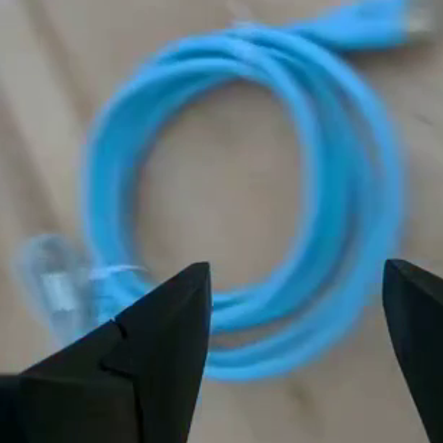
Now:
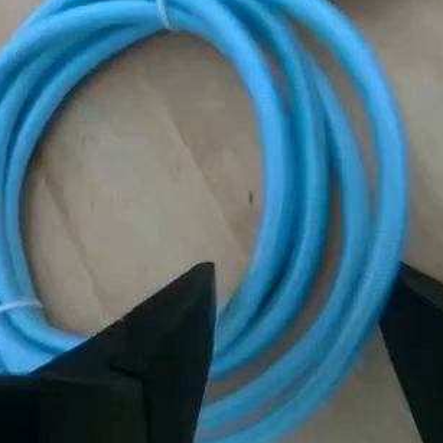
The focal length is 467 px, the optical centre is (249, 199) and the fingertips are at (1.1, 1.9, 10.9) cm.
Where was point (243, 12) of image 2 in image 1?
[297, 71]
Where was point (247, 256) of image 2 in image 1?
[290, 239]
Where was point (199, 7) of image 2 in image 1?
[263, 69]
